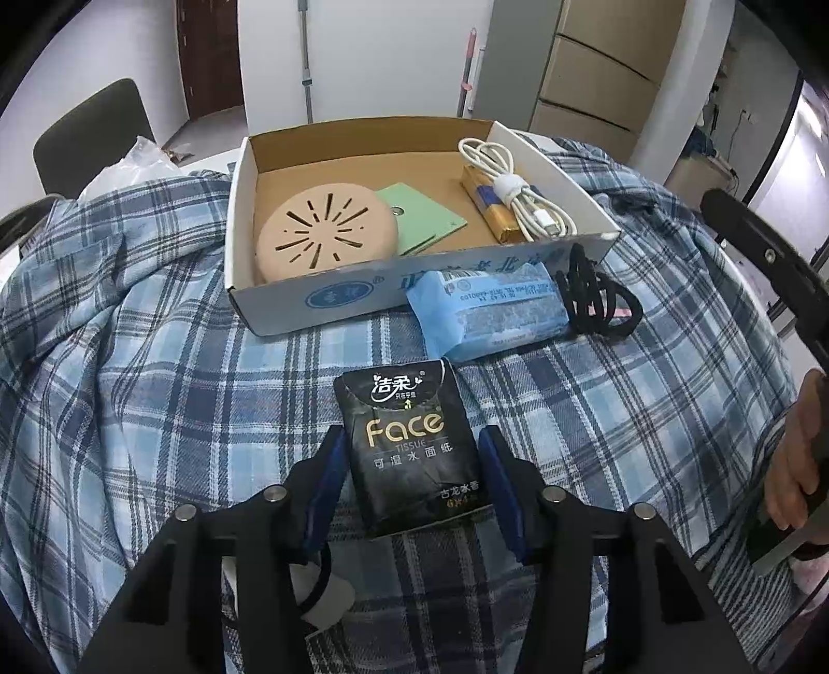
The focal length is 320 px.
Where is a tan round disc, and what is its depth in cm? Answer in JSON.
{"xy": [332, 225], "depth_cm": 16.3}
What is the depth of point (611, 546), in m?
0.060
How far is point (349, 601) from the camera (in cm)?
8.8
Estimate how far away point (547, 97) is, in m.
0.688
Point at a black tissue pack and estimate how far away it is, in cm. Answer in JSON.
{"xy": [413, 452], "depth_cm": 10.8}
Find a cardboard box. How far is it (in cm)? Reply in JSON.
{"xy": [378, 153], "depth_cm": 25.5}
